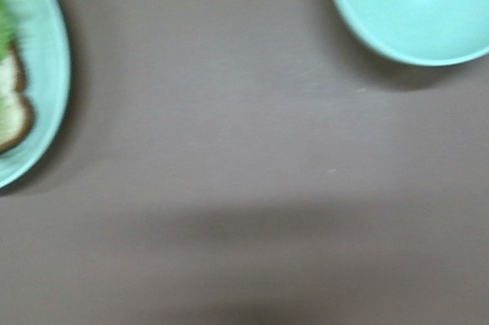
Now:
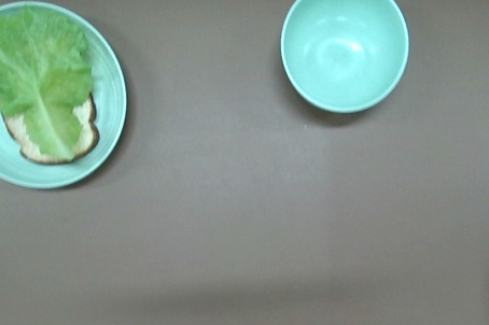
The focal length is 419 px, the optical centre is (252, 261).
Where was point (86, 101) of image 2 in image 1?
[6, 57]
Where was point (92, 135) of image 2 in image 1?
[21, 113]
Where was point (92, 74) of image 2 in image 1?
[11, 11]
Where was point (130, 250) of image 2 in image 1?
[97, 283]
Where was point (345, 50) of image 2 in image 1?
out of view
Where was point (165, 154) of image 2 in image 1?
[139, 139]
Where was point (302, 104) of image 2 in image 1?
[356, 52]
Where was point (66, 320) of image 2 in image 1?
out of view
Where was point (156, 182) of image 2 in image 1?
[128, 183]
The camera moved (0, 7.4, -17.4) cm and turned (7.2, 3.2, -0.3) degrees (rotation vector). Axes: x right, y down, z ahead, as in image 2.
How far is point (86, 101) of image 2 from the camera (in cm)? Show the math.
In image 1: (6, 57)
Lens distortion: small
With the camera's turn undone = (6, 57) rotated by (-7.2, -3.2, 0.3) degrees = (-12, 112)
Shift in x = -12 − 86 = -98 px
Pixels from centre = -12 − 252 = -264 px
Depth = (focal length × move right − pixels from centre × move ahead) ÷ shift = (419 × 0 − (-264) × (-17.4)) ÷ (-98) = (0 − 4593.6) ÷ (-98) = -4593.6 ÷ (-98) = 46.9 cm
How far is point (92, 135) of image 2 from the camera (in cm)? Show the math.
In image 1: (21, 113)
Lens distortion: small
With the camera's turn undone = (21, 113) rotated by (-7.2, -3.2, 0.3) degrees = (-1, 165)
Shift in x = -1 − 92 = -93 px
Pixels from centre = -1 − 252 = -253 px
Depth = (focal length × move right − pixels from centre × move ahead) ÷ shift = (419 × 0 − (-253) × (-17.4)) ÷ (-93) = (0 − 4402.2) ÷ (-93) = -4402.2 ÷ (-93) = 47.3 cm
